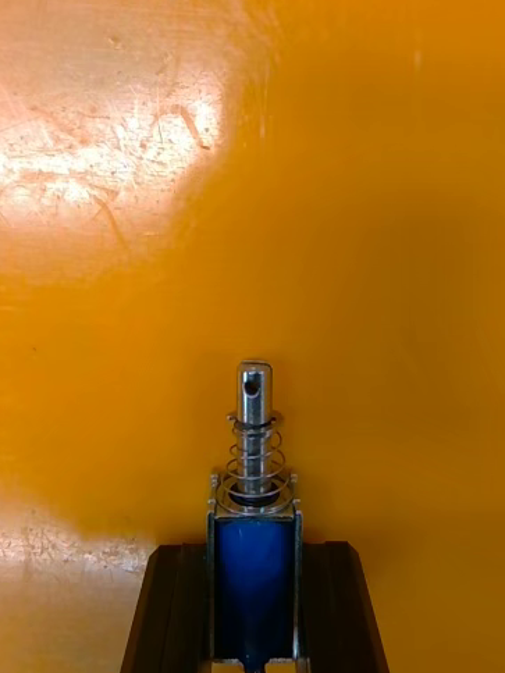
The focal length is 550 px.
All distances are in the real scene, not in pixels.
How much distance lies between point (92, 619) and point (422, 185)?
0.325 feet

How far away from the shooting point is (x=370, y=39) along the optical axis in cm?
8.0

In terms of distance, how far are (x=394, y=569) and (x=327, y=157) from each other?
0.250 feet

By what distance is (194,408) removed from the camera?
9.5cm

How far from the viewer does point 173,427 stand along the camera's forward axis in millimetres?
96

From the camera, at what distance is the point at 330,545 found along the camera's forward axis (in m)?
0.097

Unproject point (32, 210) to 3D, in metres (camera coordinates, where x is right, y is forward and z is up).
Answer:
(-0.035, 0.086, 0.020)

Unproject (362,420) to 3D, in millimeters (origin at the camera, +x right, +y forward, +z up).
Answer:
(19, 97, -15)

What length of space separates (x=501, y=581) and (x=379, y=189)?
3.07 inches

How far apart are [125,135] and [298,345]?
1.72 inches

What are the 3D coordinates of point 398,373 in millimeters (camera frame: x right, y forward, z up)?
(25, 94, -6)

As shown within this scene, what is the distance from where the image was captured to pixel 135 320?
0.298ft

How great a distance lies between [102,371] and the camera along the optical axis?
93mm

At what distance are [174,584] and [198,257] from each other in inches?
2.07

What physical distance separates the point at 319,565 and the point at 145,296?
53mm

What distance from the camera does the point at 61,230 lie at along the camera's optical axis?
8.7 centimetres

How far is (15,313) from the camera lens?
9.0 cm

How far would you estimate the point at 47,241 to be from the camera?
0.087 meters
